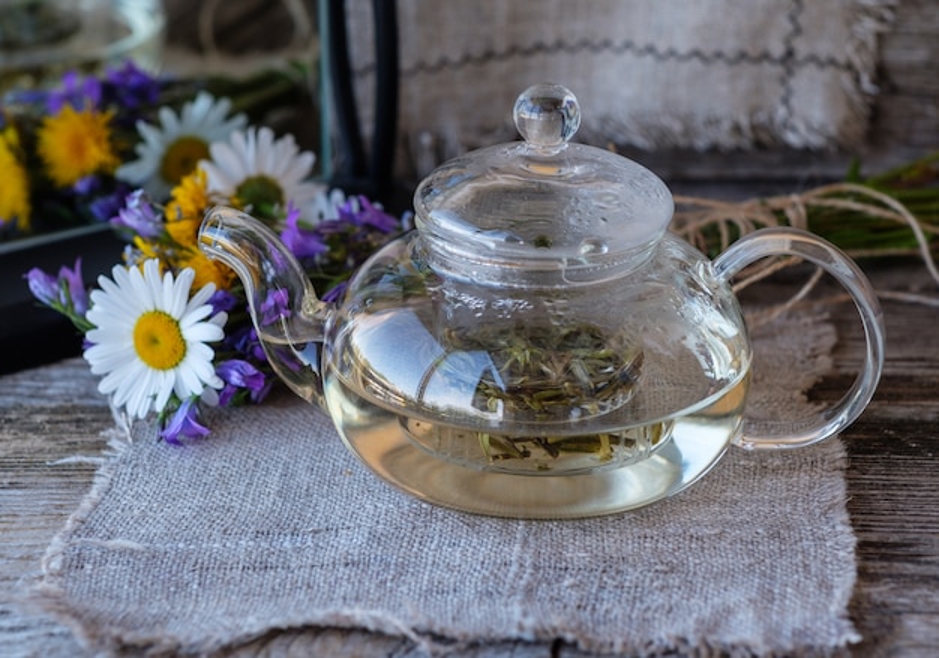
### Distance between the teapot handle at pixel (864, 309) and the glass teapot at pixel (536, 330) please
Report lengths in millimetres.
I get 99 millimetres.

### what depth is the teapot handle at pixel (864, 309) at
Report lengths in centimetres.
Roughly 54.7 centimetres from the viewpoint.

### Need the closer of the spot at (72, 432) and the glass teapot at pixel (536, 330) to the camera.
The glass teapot at pixel (536, 330) is closest.

